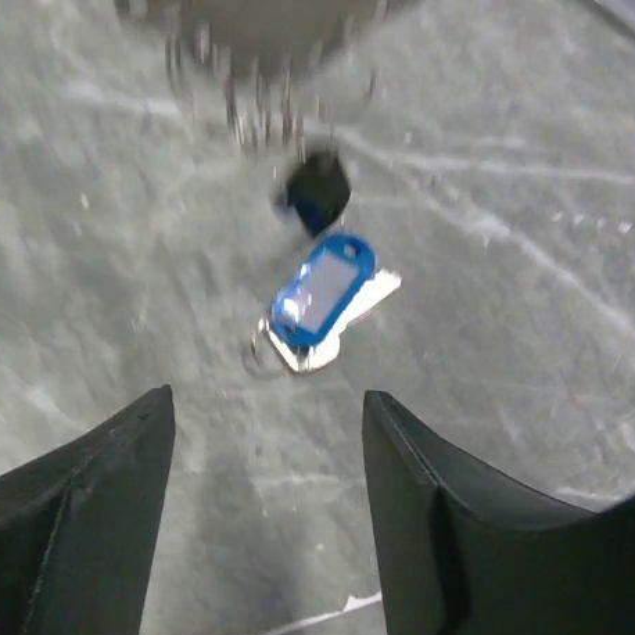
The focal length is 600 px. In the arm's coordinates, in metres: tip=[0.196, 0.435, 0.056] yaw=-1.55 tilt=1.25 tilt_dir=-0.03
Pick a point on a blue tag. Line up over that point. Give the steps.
Blue tag: at (336, 271)
Where the gripper would land: (254, 440)
Gap right in the image ≈ 0.026 m
Gap up in the image ≈ 0.056 m
Image right, in the arm's axes = (cos(yaw), sin(yaw)) = (cos(-1.55), sin(-1.55)) = (0.021, -1.000)
Image up, in the arm's axes = (-sin(yaw), cos(yaw)) = (1.000, 0.021)
Move = gap right × image right + gap up × image up = 0.026 × (0.021, -1.000) + 0.056 × (1.000, 0.021) = (0.057, -0.025) m
Target = tip + move = (0.196, 0.435) + (0.057, -0.025) = (0.253, 0.410) m
Length of the move = √(0.057² + (-0.025)²) = 0.062 m
Already lined up (within 0.02 m)? 0.062 ≥ 0.02, so no
